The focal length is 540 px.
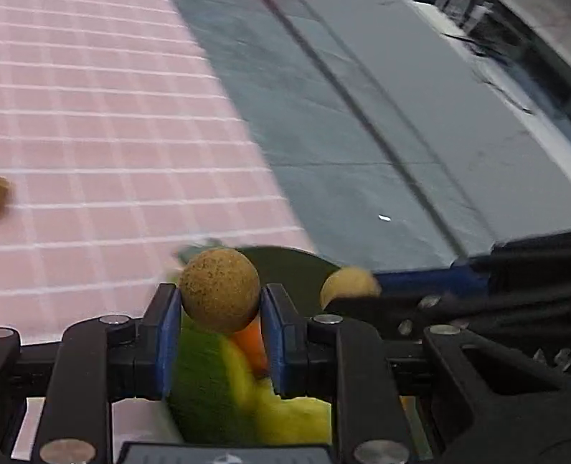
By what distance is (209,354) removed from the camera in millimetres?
254

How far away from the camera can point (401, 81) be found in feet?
5.67

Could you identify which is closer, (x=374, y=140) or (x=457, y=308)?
(x=457, y=308)

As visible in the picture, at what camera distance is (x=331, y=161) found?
54.09 inches

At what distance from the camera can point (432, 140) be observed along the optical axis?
5.453 feet

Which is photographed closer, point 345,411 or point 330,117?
point 345,411

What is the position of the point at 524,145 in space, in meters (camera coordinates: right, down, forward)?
(0.689, -0.229, 1.409)

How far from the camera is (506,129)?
57.02 inches

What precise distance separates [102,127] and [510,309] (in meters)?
0.42

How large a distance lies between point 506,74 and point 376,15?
0.50 m

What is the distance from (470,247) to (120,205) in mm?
1182

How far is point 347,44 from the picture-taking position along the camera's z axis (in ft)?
6.20

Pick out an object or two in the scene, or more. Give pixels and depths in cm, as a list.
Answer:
- round brown fruit (218, 288): 14.6 cm

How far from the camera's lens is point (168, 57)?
60.5 centimetres

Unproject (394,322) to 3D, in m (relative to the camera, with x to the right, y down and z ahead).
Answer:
(0.037, 0.031, 0.179)

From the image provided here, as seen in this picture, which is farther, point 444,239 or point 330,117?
point 330,117

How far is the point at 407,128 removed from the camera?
5.586 ft

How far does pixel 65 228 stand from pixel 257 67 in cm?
122.6
